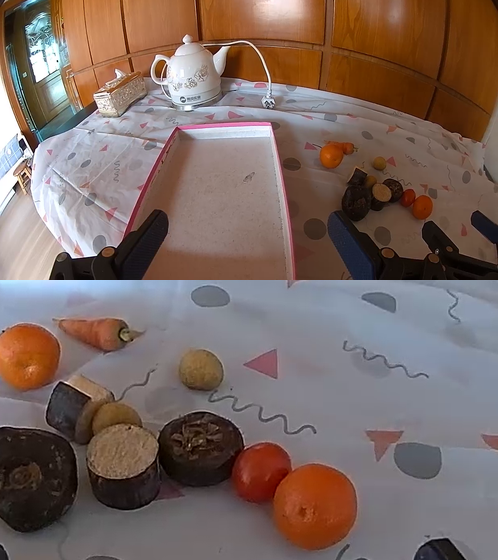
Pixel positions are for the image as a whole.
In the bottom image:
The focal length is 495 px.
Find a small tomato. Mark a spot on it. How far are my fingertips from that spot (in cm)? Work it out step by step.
Where the fingertips would meet: at (212, 530), depth ≈ 12.9 cm
Small tomato: at (260, 471), depth ≈ 23.2 cm
Ahead = object depth - fingertip depth = 23.2 - 12.9 = 10.3 cm
Right of the fingertips ≈ 2.3 cm
Down from the fingertips ≈ 0.1 cm
Straight-line distance = sqrt(ahead^2 + right^2 + down^2) = sqrt(10.3^2 + 2.3^2 + 0.1^2) = 10.6 cm
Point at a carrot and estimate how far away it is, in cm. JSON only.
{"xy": [95, 331], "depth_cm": 32.4}
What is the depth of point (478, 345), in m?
0.35
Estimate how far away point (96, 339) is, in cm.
32.4
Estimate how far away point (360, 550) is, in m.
0.22
